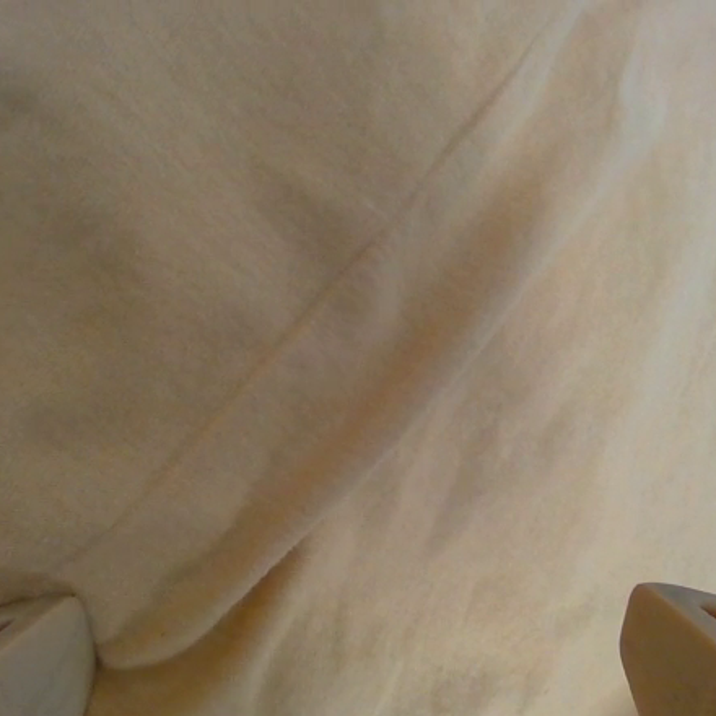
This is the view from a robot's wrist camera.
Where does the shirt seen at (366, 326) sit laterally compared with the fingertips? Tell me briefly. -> 3 mm to the right, roughly.
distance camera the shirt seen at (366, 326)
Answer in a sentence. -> The shirt seen at (366, 326) sits about 113 mm away.
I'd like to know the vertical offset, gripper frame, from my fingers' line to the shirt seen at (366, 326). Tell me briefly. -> Around 32 mm up, I think.
